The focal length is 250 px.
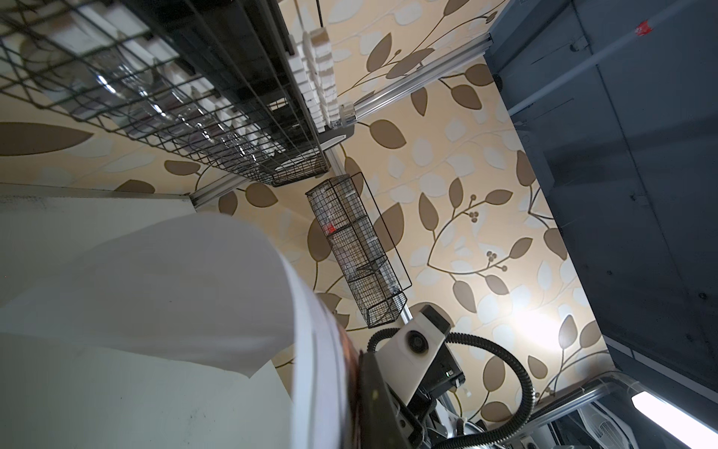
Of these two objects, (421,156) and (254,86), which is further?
(421,156)

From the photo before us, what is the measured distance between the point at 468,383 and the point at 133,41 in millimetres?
987

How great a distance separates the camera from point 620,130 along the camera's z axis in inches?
94.52

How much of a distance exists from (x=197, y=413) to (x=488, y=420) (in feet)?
2.745

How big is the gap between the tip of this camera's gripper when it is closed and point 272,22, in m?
0.143

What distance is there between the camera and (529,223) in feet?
2.520

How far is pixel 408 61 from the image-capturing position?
0.632 meters

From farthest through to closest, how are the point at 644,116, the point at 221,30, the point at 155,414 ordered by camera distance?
the point at 644,116 → the point at 155,414 → the point at 221,30

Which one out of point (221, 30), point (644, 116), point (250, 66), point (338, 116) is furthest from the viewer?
point (644, 116)

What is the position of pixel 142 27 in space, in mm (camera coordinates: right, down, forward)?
(-79, -67, 91)

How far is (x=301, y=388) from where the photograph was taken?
62mm

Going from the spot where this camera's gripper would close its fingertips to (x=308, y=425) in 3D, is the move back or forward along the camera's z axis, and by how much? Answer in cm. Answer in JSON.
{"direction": "back", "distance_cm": 3.8}

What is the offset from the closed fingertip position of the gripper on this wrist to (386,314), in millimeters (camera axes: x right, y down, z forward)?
(77, 185, 604)

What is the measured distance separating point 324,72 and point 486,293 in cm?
79.9

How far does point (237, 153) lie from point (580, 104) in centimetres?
357.7

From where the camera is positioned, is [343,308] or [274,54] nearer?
[274,54]

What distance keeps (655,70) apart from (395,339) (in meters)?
3.218

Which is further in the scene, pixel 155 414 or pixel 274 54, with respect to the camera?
pixel 155 414

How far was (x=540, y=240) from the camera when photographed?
77.1 centimetres

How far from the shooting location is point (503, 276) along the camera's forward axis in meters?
0.776

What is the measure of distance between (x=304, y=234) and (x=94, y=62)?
691 millimetres

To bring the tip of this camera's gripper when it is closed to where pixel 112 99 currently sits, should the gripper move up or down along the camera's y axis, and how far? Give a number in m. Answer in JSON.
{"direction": "up", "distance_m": 0.100}

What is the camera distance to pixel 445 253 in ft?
2.532

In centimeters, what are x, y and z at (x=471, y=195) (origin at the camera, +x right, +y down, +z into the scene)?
(34.5, -8.3, 76.3)

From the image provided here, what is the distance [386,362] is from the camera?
255 millimetres

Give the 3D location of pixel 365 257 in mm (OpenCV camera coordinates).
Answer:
(19, 88, 692)

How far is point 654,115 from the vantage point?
2143mm
